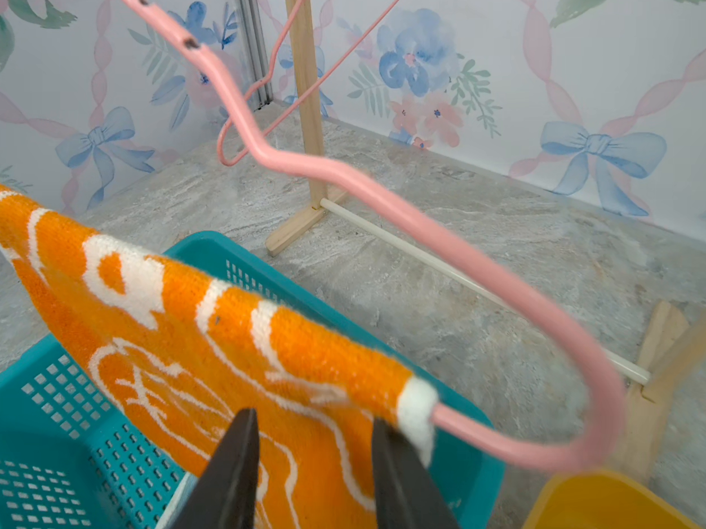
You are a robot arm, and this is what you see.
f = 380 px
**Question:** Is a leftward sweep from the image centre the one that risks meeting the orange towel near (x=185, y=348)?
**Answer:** Yes.

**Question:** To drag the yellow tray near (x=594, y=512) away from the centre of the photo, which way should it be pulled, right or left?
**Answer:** Right.

